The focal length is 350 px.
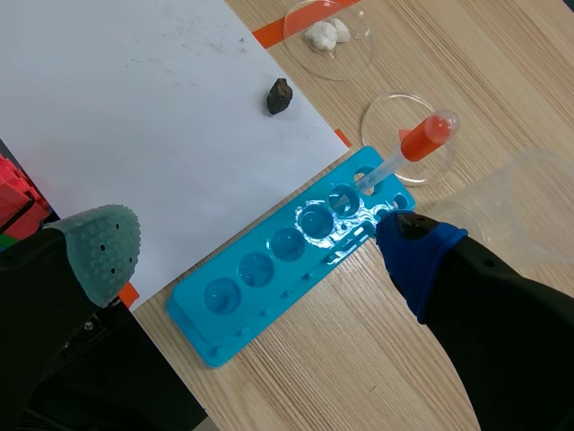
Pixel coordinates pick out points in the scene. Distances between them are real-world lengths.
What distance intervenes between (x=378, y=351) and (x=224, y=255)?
0.450 feet

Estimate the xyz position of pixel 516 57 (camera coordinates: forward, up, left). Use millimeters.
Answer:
(391, 177, -252)

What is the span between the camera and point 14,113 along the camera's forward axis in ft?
0.808

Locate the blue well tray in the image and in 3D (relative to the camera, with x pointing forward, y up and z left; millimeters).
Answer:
(214, 297), at (234, -56, 52)

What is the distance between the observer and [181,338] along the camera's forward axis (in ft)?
0.771

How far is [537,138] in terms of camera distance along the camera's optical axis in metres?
0.366

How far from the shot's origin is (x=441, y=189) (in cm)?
31.9

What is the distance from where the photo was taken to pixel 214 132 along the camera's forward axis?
0.917 feet

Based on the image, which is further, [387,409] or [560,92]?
[560,92]

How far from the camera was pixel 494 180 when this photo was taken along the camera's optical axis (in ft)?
0.934

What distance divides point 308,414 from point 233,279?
108mm

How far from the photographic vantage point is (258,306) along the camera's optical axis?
0.234m

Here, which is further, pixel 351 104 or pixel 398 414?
pixel 351 104

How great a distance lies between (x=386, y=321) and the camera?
273mm

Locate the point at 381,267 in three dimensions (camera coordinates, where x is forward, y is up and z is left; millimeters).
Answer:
(283, -43, -72)

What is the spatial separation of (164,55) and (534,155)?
36.7 cm

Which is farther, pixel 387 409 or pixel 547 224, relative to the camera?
pixel 547 224

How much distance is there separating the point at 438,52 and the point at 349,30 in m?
0.100
